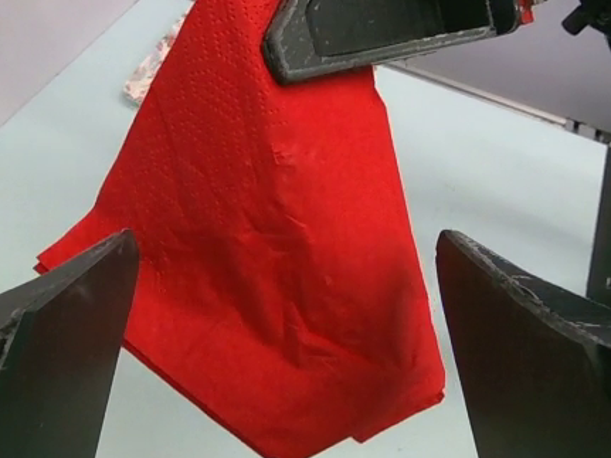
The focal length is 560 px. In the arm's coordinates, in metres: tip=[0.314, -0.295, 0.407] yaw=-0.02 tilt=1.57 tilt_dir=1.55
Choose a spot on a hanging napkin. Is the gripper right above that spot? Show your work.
Hanging napkin: pixel (274, 220)
Going straight down, the gripper lands at: (284, 245)
Offset right in the image: about -0.003 m
Offset up in the image: about 0.002 m
Image right, in the arm's axes = (cos(yaw), sin(yaw)) = (cos(-0.02), sin(-0.02)) = (1.000, -0.020)
Image up, in the arm's axes = (-sin(yaw), cos(yaw)) = (0.020, 1.000)
Move = offset right * image right + offset up * image up = -0.003 * (1.000, -0.020) + 0.002 * (0.020, 1.000) = (-0.003, 0.002) m
Target = tip + move = (0.314, -0.295) + (-0.003, 0.002) = (0.311, -0.293) m
Distance to move = sqrt((-0.003)^2 + 0.002^2) = 0.004 m
Lined up (within 0.02 m)? 0.004 < 0.02, so yes
